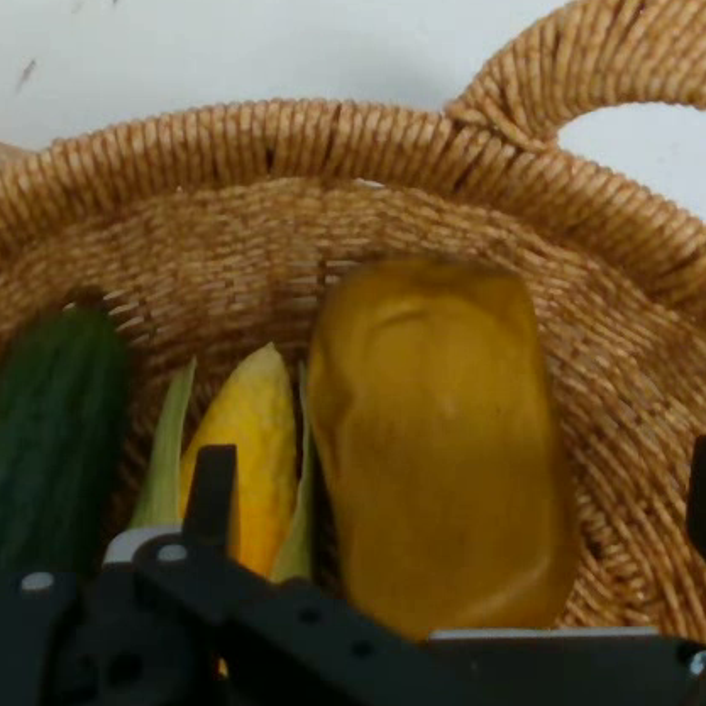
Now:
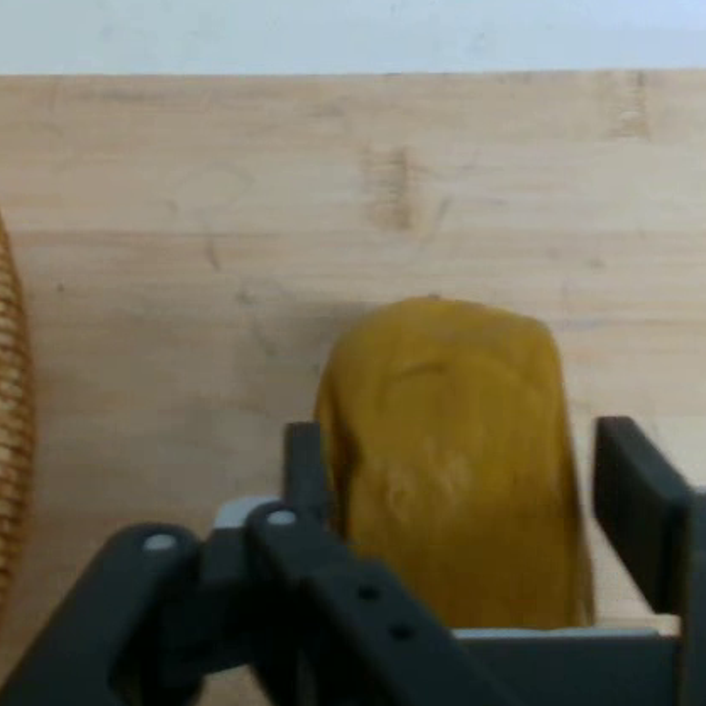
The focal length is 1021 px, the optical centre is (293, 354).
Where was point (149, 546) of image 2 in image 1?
on the gripper
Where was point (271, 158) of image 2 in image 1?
out of view
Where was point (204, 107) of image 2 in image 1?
out of view
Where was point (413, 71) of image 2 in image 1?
out of view
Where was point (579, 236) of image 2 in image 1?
out of view
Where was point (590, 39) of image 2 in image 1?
out of view
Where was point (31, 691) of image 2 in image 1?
on the gripper
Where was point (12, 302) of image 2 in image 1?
out of view
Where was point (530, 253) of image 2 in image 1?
out of view
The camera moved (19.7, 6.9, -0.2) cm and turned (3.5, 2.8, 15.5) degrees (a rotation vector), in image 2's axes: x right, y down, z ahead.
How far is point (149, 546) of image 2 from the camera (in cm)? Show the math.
In image 1: it moves with the camera, so can't triangulate
Depth ≈ 13.9 cm
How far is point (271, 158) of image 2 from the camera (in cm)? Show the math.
In image 1: out of view, so can't triangulate
Depth ≈ 27.7 cm
